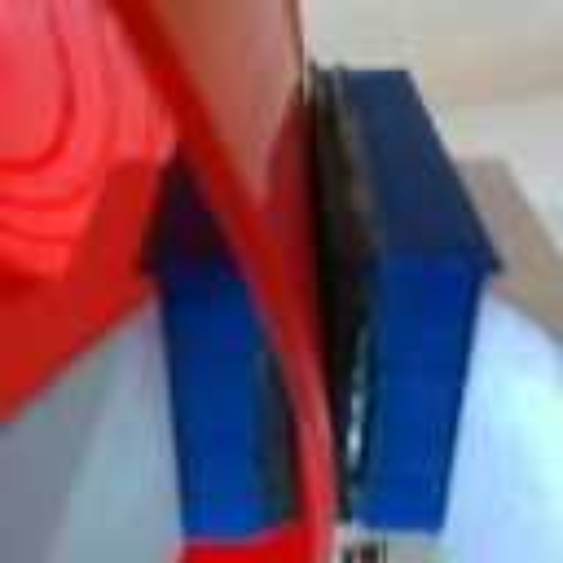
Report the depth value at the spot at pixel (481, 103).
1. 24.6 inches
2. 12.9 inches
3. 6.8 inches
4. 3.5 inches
2
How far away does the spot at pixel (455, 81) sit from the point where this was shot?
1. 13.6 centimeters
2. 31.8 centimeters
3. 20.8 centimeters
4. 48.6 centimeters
2
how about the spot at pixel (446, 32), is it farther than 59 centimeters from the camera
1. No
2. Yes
1
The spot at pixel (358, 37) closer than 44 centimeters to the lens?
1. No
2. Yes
2
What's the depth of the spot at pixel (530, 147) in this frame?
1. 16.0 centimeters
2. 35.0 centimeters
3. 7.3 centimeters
2
